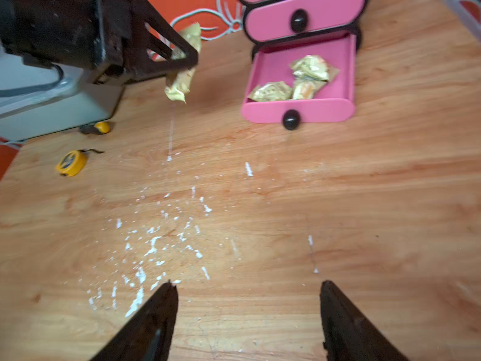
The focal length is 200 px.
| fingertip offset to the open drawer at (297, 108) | right 77 millimetres, up 35 millimetres and forward 272 millimetres |
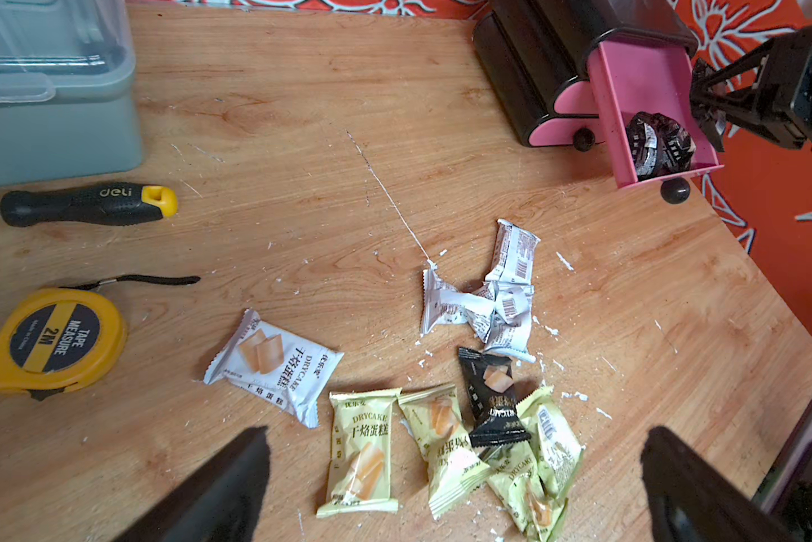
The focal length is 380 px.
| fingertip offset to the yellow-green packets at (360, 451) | left 63 millimetres, down 162 millimetres and forward 109 millimetres |
